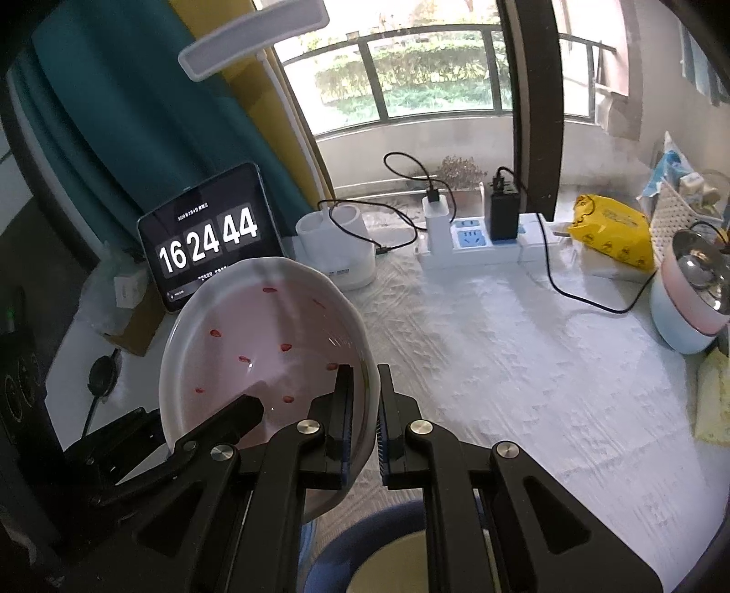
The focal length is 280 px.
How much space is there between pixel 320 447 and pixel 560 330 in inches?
11.23

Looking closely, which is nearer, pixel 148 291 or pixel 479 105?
pixel 148 291

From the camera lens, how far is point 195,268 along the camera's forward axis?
0.39m

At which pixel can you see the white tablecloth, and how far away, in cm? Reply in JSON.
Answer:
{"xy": [524, 365], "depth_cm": 23.8}

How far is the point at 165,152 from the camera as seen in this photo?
0.32m

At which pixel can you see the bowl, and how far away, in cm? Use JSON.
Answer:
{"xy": [259, 351], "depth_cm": 15.8}

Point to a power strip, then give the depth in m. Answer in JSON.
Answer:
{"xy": [474, 247], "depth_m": 0.323}

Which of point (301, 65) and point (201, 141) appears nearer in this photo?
point (201, 141)

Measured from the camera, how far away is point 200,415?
0.13 meters

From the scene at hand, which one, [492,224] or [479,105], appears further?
[479,105]

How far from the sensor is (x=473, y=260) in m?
0.33

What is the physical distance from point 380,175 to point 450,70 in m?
0.88

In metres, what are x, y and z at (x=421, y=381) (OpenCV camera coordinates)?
(0.059, 0.081, 0.262)

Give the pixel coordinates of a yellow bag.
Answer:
(611, 232)

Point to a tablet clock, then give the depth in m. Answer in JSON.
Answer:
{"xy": [210, 236], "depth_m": 0.376}

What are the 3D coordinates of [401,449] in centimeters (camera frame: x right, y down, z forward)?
(1.2, 4.4, 7.3)

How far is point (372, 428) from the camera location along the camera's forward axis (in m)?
0.09

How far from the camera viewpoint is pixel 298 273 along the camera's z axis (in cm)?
12.5

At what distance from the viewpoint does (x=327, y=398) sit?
0.10 m

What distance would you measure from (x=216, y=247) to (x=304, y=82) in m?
1.66

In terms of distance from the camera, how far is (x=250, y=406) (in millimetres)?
133

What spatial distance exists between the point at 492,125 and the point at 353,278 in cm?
166.1
